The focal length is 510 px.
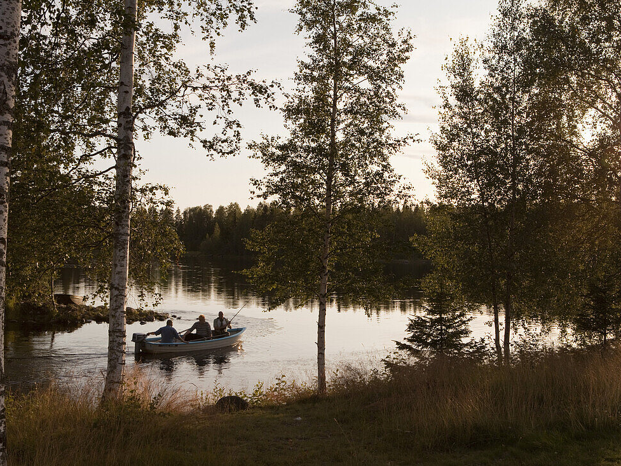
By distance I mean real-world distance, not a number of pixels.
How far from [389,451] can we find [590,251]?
1138 cm

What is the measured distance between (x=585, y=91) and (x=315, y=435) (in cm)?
1358

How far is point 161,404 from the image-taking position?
9945 mm

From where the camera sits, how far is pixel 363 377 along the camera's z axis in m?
12.2

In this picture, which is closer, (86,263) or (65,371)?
(86,263)

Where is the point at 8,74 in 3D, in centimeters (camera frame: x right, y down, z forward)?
(-289, -152, 492)

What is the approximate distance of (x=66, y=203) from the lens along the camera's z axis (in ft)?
30.2

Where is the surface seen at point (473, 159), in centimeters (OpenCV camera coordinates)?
(542, -245, 1680)

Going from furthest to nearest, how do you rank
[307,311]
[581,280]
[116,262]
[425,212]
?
[307,311] > [425,212] > [581,280] > [116,262]

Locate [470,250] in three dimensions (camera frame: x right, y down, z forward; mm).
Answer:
(5277, 589, 16690)

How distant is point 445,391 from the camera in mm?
9240

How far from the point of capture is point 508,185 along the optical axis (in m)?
16.4

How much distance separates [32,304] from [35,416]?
28680mm

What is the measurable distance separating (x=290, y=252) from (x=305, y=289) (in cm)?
133

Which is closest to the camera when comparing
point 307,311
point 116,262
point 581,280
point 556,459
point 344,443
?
point 556,459

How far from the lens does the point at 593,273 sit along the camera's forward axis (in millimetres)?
14991

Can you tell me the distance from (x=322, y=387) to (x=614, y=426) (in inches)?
312

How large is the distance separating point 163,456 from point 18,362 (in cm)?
2031

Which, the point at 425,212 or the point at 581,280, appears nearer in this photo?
the point at 581,280

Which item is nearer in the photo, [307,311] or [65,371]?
[65,371]

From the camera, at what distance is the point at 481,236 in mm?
16403

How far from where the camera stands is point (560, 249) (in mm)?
15630

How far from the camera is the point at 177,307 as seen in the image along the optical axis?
145 ft
